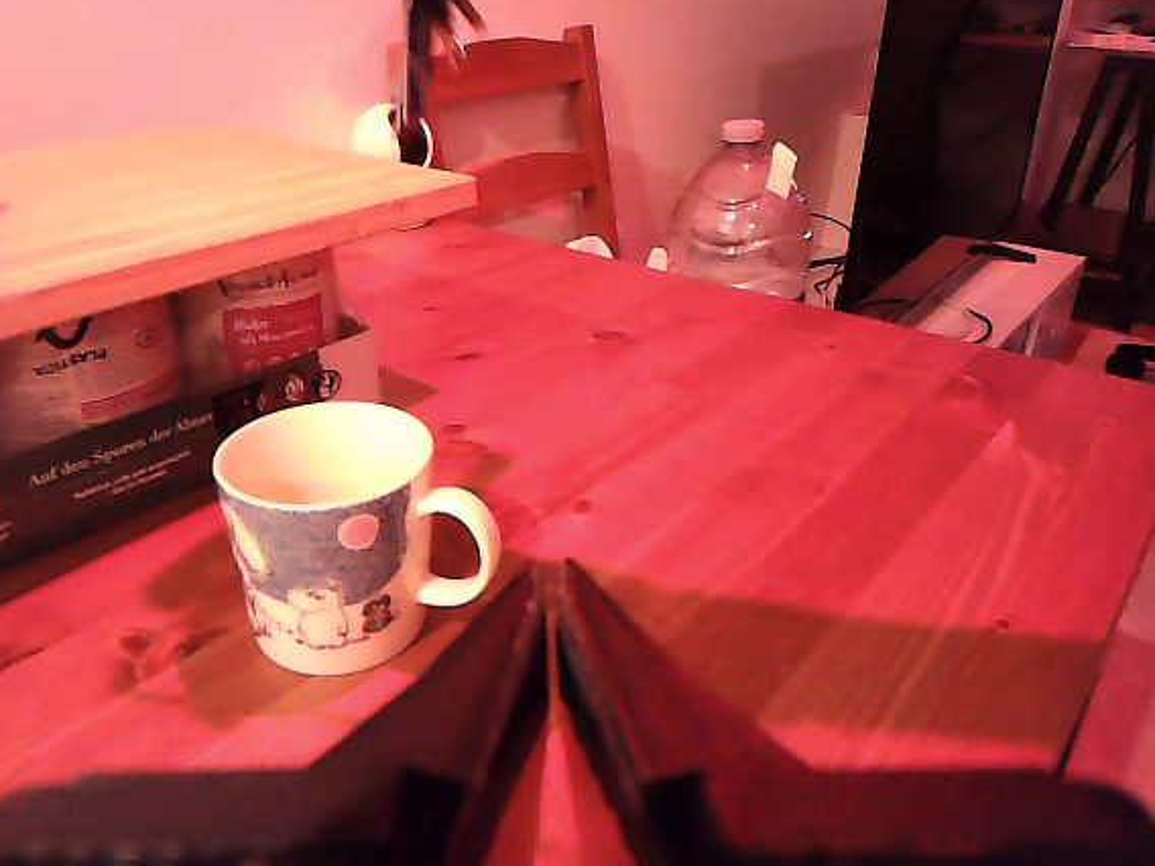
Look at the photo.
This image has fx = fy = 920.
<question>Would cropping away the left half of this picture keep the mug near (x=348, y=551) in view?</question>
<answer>No.</answer>
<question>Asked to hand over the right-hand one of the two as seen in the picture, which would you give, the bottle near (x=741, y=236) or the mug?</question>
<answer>The bottle.</answer>
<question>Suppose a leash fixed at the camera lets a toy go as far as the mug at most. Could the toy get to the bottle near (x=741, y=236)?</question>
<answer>No.</answer>
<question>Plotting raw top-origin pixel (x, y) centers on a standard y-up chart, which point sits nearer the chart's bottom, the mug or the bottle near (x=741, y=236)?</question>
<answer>The bottle.</answer>
